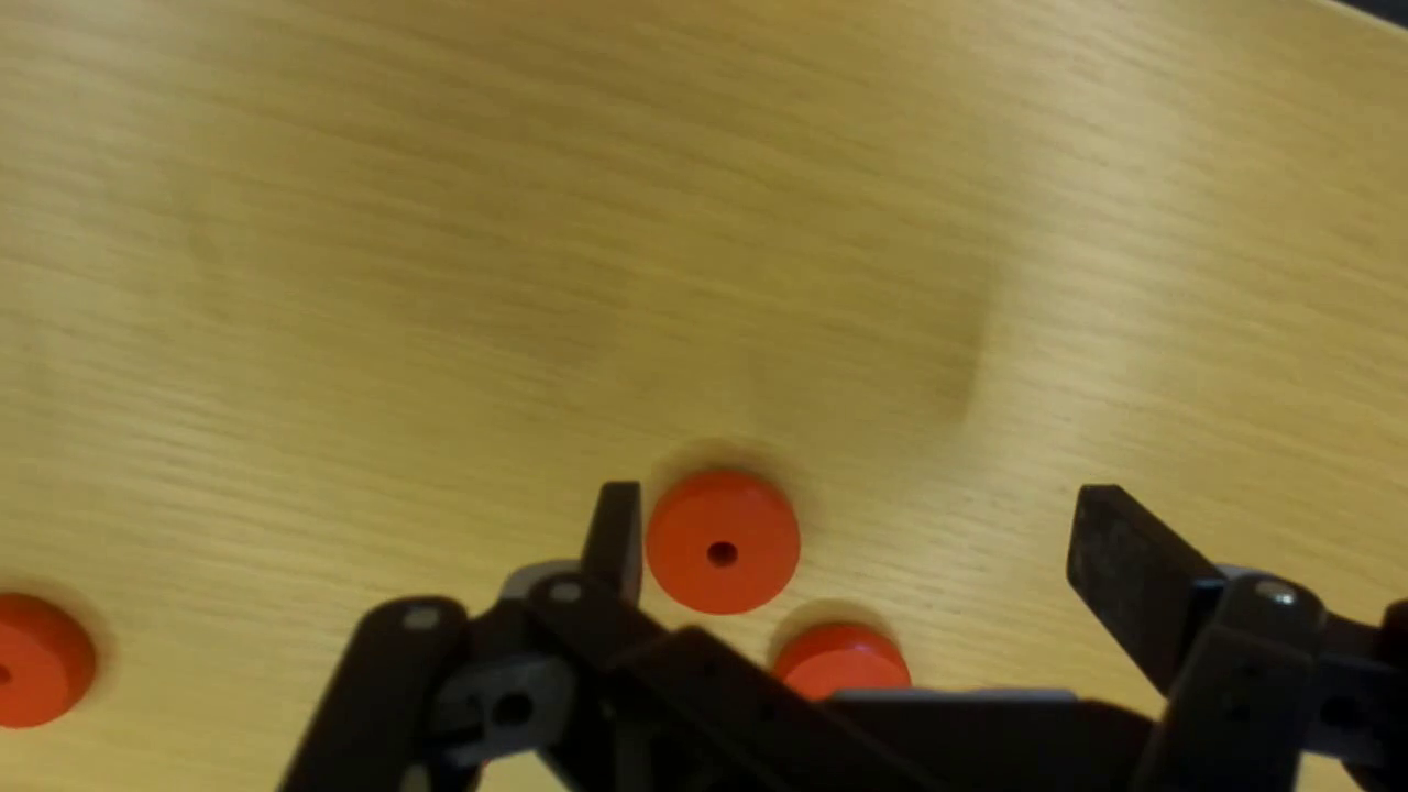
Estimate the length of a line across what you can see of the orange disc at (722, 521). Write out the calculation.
Physical size: about 3.6 cm
Opposite edges: (722, 471), (722, 613)
Size in pixels = 613 - 471 = 142 px
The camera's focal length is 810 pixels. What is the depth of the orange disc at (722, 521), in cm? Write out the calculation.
Distance = focal length * physical size / size in pixels = 810 * 3.6 / 142 = 20.5 cm
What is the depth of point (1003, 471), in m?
0.194
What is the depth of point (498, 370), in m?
0.184
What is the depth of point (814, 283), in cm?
17.6
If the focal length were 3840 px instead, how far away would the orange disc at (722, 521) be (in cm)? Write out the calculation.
Distance = focal length * physical size / size in pixels = 3840 * 3.6 / 142 = 97.4 cm
